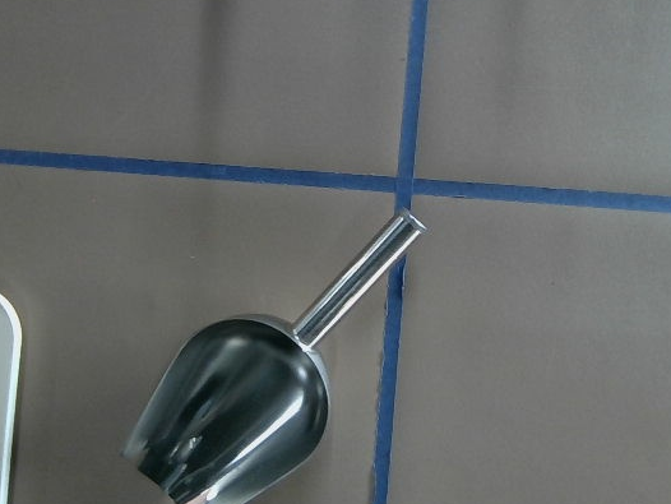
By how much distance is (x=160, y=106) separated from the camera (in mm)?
386

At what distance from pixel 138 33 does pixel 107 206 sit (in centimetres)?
11.7

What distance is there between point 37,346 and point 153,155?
0.494 feet

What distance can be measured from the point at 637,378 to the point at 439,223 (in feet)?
0.50

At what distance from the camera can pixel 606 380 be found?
369 mm

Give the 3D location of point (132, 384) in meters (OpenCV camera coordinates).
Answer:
(-0.135, 0.088, 0.390)

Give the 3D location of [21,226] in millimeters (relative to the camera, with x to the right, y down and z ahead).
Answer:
(-212, -17, 394)

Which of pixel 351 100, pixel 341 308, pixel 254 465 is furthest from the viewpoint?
pixel 351 100

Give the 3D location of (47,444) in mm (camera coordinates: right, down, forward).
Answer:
(-192, 129, 394)

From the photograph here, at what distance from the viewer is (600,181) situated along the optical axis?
1.205ft

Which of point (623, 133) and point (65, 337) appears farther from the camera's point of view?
point (65, 337)

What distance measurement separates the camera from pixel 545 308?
37.1 cm

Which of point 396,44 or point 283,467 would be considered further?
point 396,44

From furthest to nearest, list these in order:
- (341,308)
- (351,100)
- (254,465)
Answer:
1. (351,100)
2. (254,465)
3. (341,308)

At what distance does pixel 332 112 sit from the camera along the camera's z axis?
1.241 ft

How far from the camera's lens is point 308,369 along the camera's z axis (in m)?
0.34

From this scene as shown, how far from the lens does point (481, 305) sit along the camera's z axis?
1.225ft

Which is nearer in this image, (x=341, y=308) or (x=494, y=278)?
(x=341, y=308)

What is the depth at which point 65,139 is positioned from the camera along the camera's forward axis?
1.282ft

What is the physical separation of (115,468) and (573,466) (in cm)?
29.3

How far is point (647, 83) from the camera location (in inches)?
14.35

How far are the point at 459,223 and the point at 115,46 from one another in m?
0.26

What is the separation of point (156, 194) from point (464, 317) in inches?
8.48
